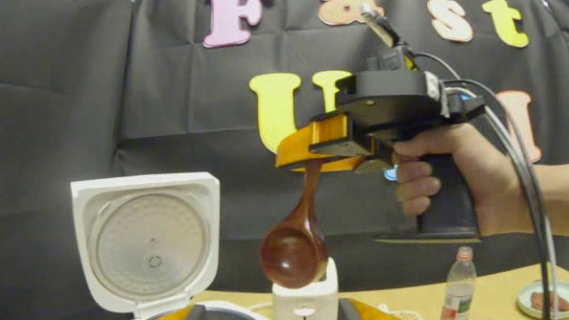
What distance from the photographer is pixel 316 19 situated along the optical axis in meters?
1.04

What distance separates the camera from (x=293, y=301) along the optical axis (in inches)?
21.55

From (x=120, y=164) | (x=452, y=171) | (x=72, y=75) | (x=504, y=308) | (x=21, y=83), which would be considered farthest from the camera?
(x=120, y=164)

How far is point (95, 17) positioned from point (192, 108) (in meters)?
0.61

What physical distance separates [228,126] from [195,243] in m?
0.58

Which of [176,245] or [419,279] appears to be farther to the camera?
[419,279]

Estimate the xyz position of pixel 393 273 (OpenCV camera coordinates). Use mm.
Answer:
(383, 438, 943)

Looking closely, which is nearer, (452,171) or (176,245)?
(452,171)

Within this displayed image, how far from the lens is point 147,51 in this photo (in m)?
1.07

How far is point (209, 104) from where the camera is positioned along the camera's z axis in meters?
1.03

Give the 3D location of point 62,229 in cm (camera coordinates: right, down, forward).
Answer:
(-68.8, 23.7, 74.9)

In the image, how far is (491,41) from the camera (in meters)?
0.94

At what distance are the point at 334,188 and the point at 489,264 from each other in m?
0.65

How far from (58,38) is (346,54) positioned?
40.14 inches

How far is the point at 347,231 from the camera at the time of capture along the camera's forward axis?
3.170ft

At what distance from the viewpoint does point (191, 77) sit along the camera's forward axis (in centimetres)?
104.5

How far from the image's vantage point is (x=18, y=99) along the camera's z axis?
633 millimetres
